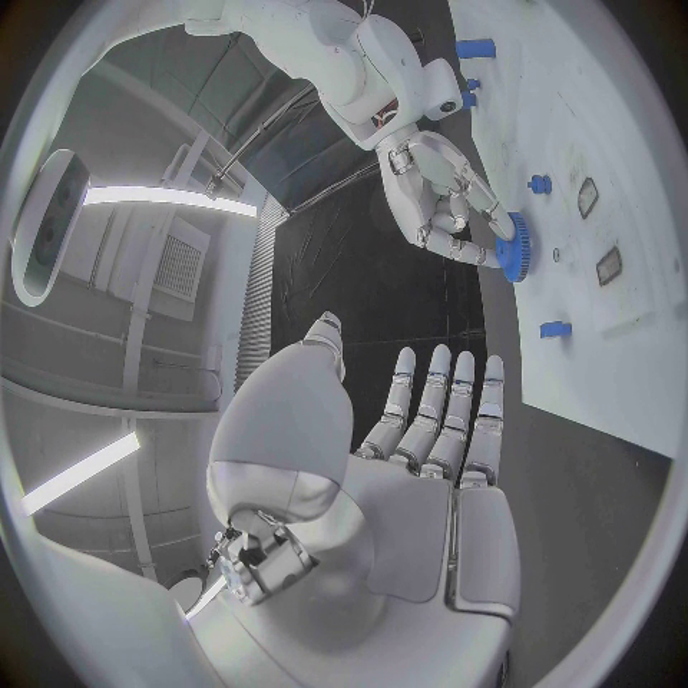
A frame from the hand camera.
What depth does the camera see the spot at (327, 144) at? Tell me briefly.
Roughly 93.2 centimetres from the viewpoint.

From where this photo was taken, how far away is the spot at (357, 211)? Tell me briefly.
It's 97.5 centimetres away.

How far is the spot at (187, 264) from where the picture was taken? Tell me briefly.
Looks like 164.3 centimetres.

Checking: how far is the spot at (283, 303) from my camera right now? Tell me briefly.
Its depth is about 134.8 centimetres.

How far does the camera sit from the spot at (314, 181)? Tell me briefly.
About 115.6 centimetres from the camera.

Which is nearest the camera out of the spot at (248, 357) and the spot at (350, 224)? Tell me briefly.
Going with the spot at (350, 224).

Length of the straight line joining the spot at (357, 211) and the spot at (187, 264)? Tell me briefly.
Straight line: 192.5 centimetres.

